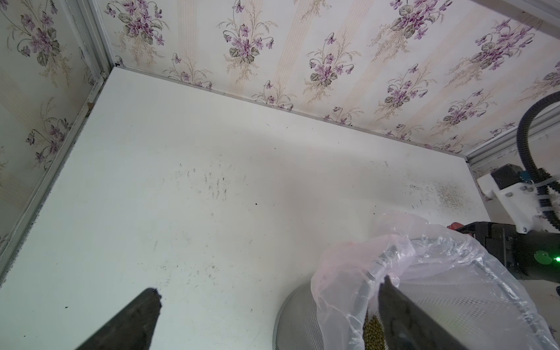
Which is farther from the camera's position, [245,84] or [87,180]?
[245,84]

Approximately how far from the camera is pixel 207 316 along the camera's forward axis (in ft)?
1.205

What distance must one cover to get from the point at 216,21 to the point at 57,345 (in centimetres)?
56.9

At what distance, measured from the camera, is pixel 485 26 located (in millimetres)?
490

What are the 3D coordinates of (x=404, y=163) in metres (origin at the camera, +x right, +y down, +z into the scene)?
(0.378, -0.032, 0.694)

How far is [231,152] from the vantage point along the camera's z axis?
0.514m

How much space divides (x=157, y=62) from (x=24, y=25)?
0.226m

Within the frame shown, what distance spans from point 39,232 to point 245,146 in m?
0.388

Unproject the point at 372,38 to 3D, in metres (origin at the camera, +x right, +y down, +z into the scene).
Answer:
(0.206, -0.285, 0.503)

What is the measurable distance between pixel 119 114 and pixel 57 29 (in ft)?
0.515

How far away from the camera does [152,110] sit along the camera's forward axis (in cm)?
49.2

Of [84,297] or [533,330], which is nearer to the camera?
[533,330]

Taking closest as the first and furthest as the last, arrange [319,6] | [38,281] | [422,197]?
[38,281] < [319,6] < [422,197]

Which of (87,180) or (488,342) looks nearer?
(488,342)

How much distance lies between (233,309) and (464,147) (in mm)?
905

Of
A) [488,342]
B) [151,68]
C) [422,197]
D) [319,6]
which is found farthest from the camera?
[422,197]

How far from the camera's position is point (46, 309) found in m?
0.307

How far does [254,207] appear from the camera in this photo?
0.475 metres

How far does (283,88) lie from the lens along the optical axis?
59.4cm

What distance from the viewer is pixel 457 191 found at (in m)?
0.723

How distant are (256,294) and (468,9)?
67.2 centimetres

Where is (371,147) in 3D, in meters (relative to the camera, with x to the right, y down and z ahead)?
(0.273, -0.077, 0.677)

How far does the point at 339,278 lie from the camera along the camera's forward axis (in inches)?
8.42
